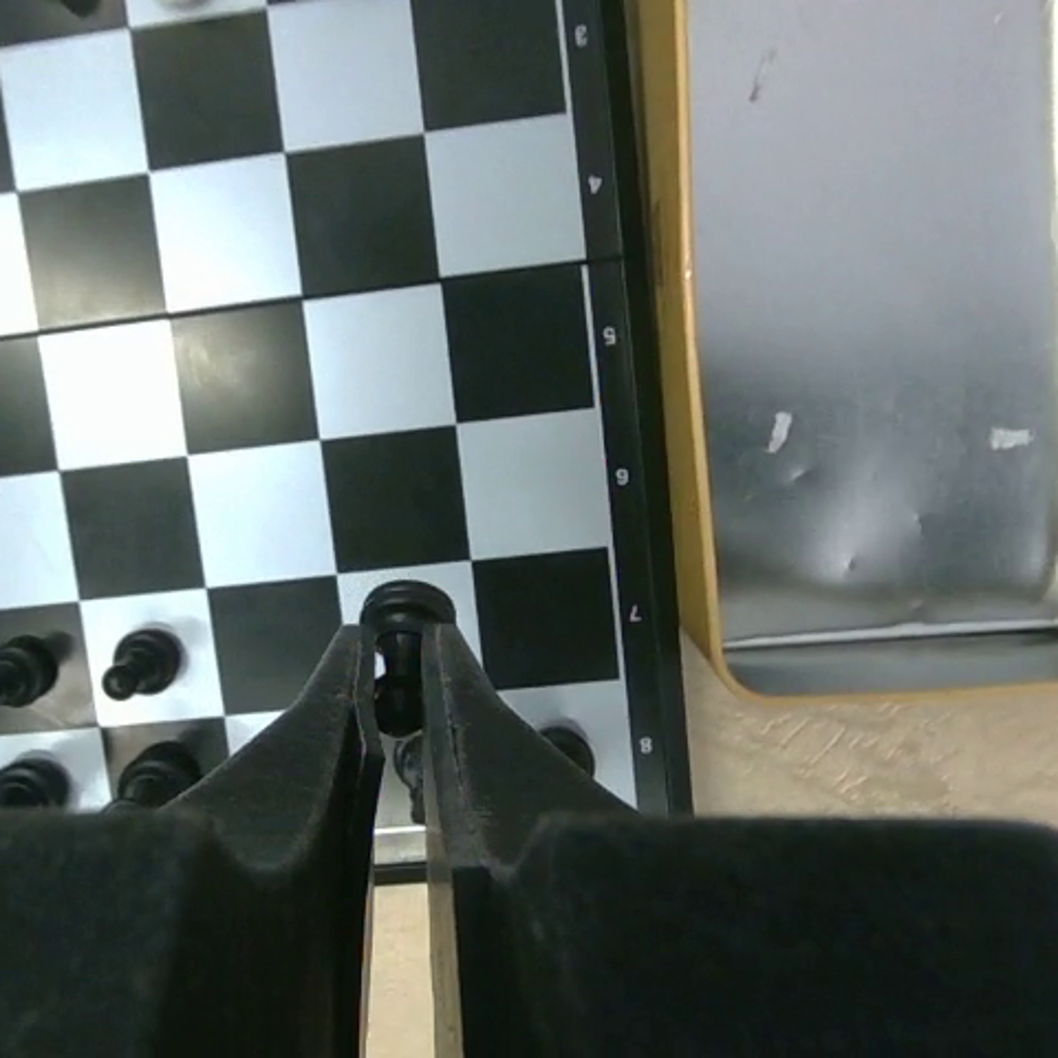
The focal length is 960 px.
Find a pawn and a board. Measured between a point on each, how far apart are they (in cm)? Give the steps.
Pawn: at (148, 655), depth: about 22.2 cm
Board: at (65, 325), depth: about 22.2 cm
Gap in the image plane: about 7.9 cm
Depth gap = 22.2 - 22.2 = 0.0 cm
Total distance = sqrt(gap in the image plane^2 + depth gap^2) = sqrt(7.9^2 + 0.0^2) = 7.9 cm
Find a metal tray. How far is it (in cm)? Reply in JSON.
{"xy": [986, 188], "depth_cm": 21.7}
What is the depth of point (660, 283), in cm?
20.8
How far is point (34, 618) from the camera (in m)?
0.232
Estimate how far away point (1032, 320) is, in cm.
22.0
